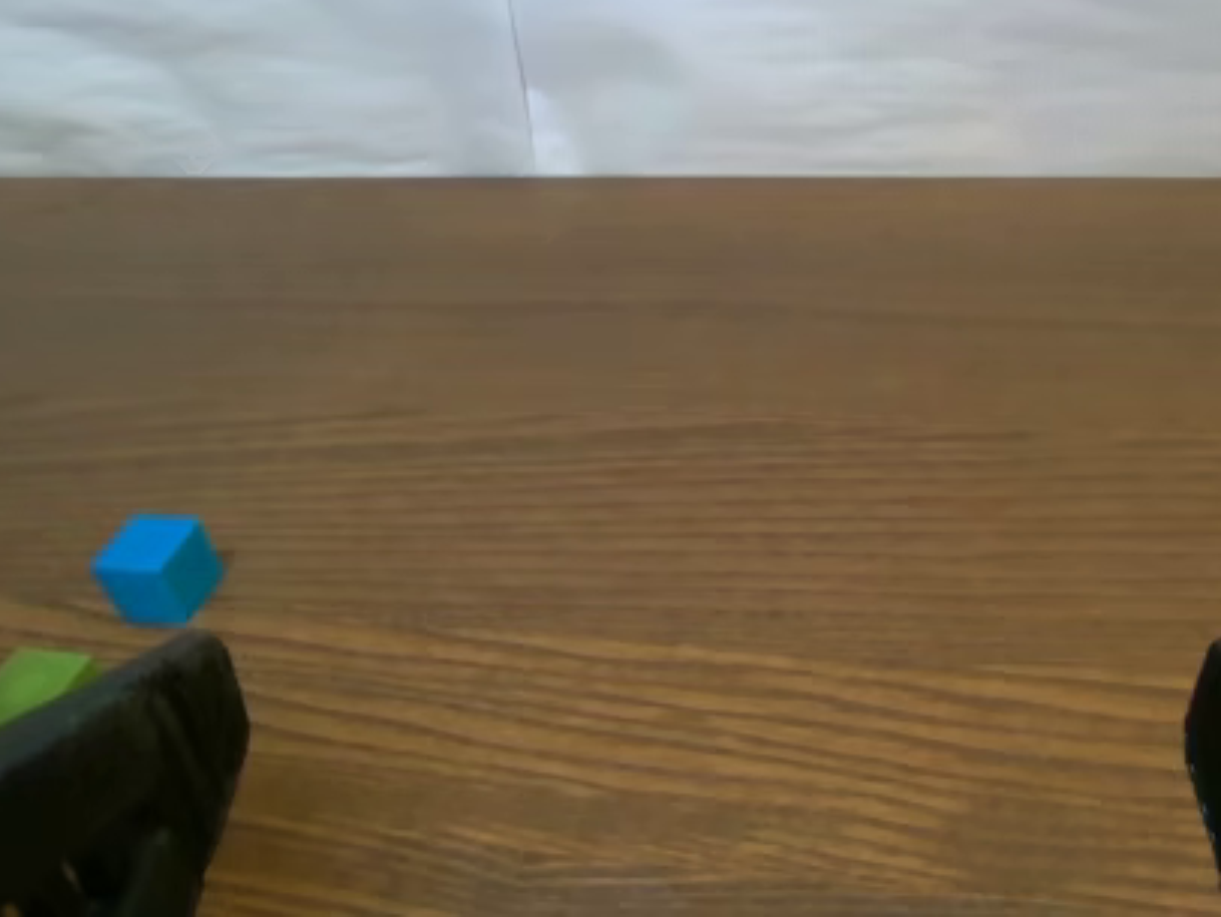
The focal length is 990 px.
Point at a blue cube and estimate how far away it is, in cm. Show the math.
Location: (157, 566)
Opposite edges: (119, 608), (200, 527)
Span in pixels = sqrt((200 - 119)**2 + (608 - 527)**2) = 115 px
Physical span ~ 3.8 cm
Depth = focal length * physical span / span in pixels = 990 * 3.8 / 115 = 32.7 cm
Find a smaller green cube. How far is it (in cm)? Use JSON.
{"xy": [37, 674], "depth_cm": 28.8}
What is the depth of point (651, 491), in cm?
38.8
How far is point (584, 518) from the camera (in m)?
0.377
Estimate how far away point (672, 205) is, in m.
0.606
